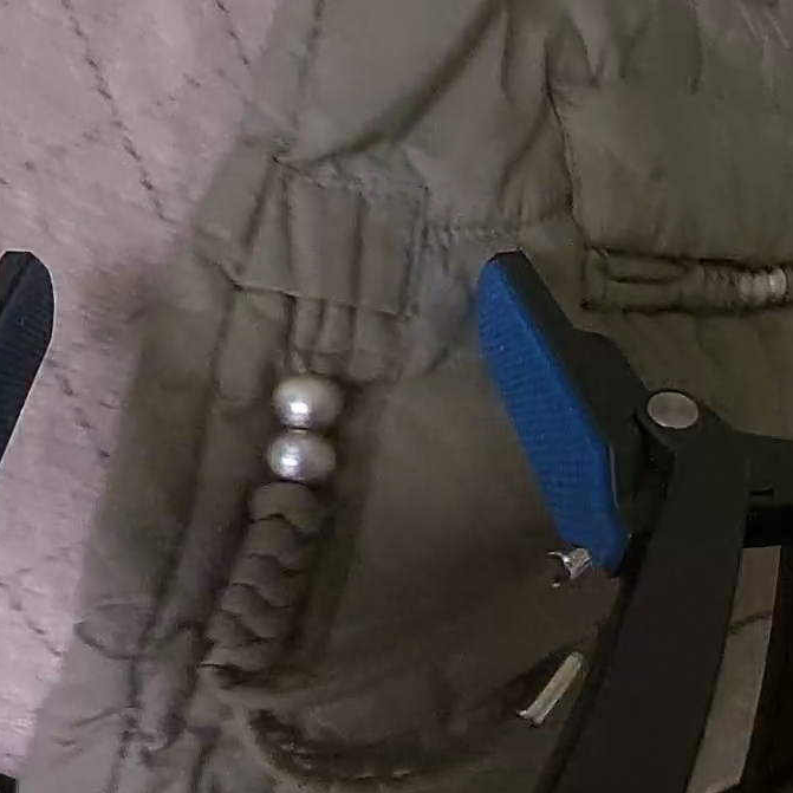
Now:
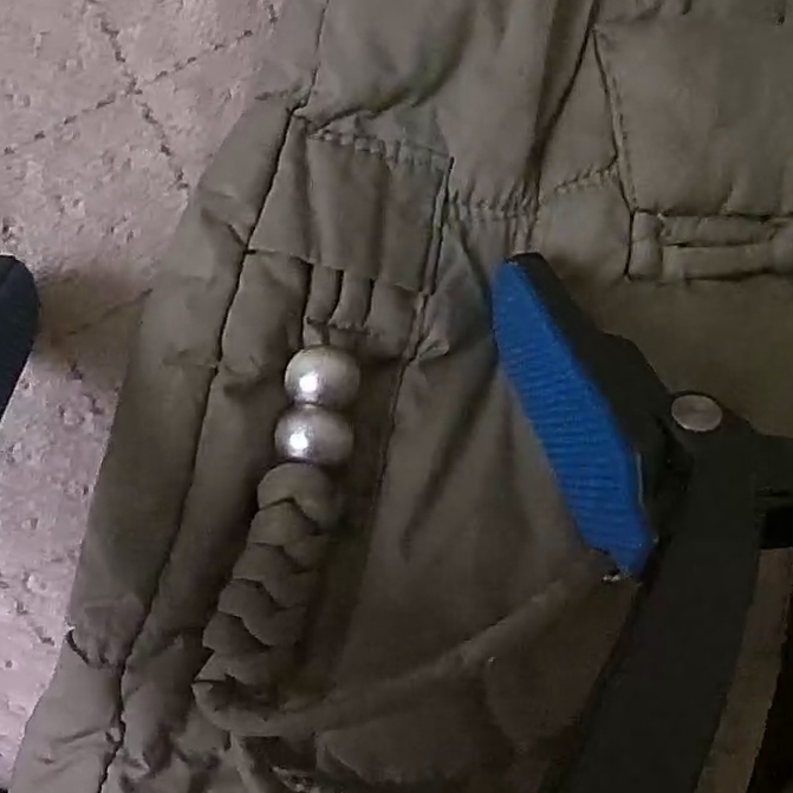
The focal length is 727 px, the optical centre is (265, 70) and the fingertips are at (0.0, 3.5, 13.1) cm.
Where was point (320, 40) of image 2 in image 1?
[304, 91]
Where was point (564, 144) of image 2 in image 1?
[524, 186]
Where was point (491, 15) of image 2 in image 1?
[458, 69]
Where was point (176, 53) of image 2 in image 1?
[157, 90]
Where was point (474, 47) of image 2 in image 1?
[443, 95]
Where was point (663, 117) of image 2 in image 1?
[608, 166]
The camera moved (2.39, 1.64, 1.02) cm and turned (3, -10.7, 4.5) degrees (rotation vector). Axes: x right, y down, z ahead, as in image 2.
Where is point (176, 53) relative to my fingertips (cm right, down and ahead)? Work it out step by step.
Same point in image 1: (157, 90)
Lens distortion: small
With the camera's turn undone = (157, 90) rotated by (-3, 10.7, -4.5) degrees = (297, 131)
Disparity in x = 297 - 176 = 121 px
Pixels from centre = 297 - 265 = 32 px
Depth = (focal length * move right - pixels from centre * move ahead) / disparity = (727 * 2.39 - 32 * 1.02) / 121 = (1737.53 - 32.64) / 121 = 1704.89 / 121 = 14.1 cm
Right of the camera = (x - centre x) * depth / focal length = (176 - 265) * 14.1 / 727 = -1.7 cm
Down from the camera = (y - centre y) * depth / focal length = (53 - 70) * 14.1 / 727 = -0.3 cm
From the fingertips = (right, down, depth) - fingertips = (-1.7, -0.3, 14.1) - (0.0, 3.5, 13.1) = (-1.7, -3.8, 1.0) cm
Between the fingers? no
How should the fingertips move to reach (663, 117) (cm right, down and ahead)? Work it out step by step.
Same point in image 1: (608, 166)
Lens distortion: too large to triangulate
Estimated depth: about 13.6 cm
Right of the camera: about 8.4 cm
Down from the camera: about 1.0 cm
From the fingertips = (right, down, depth) - fingertips = (8.4, 1.0, 13.6) - (0.0, 3.5, 13.1) = (8.4, -2.5, 0.5) cm
Between the fingers? no
